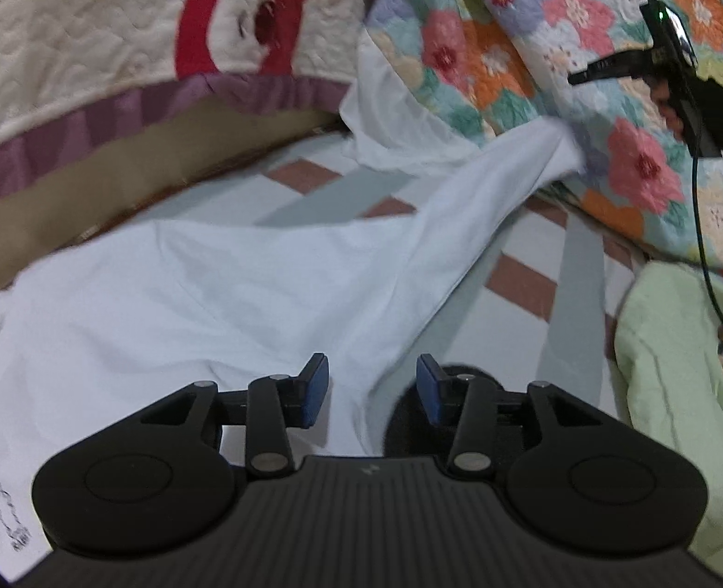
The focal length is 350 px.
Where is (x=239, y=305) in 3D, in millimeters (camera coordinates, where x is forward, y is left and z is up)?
(212, 78, -8)

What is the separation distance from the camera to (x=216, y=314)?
0.671 ft

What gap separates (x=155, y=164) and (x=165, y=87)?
0.084 m

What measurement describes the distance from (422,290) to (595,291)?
0.683 ft

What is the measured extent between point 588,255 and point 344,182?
31.1cm

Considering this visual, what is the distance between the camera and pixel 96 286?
20.1cm

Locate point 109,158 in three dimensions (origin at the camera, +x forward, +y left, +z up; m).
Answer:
(0.245, 0.242, 0.126)

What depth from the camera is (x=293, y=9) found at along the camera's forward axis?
0.303 meters

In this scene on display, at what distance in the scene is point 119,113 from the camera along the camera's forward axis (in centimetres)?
22.6

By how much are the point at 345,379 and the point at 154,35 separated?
0.337 metres

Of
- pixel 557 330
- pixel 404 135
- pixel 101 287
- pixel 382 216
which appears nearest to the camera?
pixel 101 287

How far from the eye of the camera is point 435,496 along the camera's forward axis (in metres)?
0.051

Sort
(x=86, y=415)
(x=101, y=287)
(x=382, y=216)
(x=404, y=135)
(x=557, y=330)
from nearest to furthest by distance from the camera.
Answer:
(x=86, y=415) < (x=101, y=287) < (x=557, y=330) < (x=382, y=216) < (x=404, y=135)

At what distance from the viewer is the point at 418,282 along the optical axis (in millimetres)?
258

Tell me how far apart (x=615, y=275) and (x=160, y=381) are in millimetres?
461

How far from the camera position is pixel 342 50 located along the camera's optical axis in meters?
0.408

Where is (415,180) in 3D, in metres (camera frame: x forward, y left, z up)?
(0.407, -0.067, 0.140)

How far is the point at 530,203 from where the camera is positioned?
16.81 inches

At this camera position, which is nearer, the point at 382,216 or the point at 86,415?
the point at 86,415

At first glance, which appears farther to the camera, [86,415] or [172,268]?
[172,268]

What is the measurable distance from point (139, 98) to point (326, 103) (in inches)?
11.54

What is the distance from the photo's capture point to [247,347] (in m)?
0.191

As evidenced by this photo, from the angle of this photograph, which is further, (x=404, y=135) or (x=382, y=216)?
(x=404, y=135)
